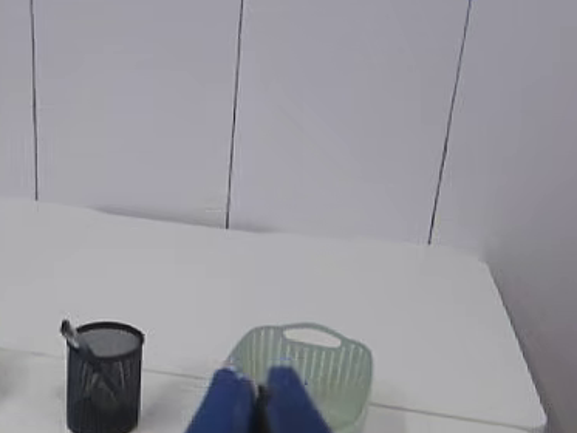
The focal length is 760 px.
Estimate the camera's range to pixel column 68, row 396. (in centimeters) 81.5cm.
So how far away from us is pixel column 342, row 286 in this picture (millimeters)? 1266mm.
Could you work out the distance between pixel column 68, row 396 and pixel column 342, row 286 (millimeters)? 563mm.
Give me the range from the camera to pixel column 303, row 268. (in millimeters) 1334mm.
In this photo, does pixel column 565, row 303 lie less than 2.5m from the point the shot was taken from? Yes.
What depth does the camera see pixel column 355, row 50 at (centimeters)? 137.3cm.
